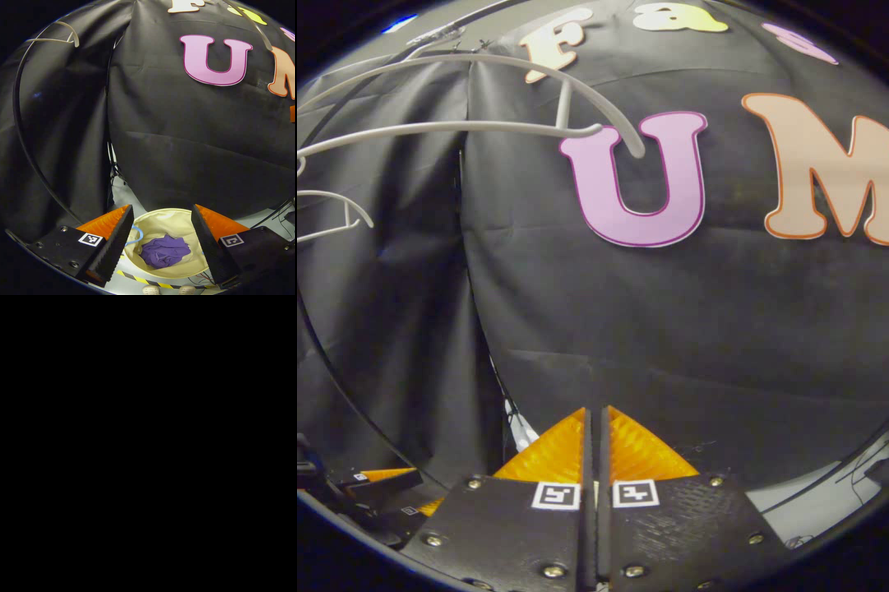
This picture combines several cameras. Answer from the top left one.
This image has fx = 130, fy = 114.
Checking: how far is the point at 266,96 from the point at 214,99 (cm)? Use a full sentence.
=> The segment joining the point at 266,96 and the point at 214,99 has a length of 22.1 cm.
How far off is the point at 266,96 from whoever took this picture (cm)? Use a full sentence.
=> The point at 266,96 sits 29.7 cm from the camera.
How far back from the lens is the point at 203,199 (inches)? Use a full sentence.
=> Along the camera's viewing axis, the point at 203,199 is 24.0 in out.
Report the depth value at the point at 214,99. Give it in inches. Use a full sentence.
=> In camera coordinates, the point at 214,99 has a depth of 16.1 in.
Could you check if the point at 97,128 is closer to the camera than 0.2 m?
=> no
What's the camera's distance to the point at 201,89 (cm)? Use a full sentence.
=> The point at 201,89 lies at roughly 41.3 cm from the camera.
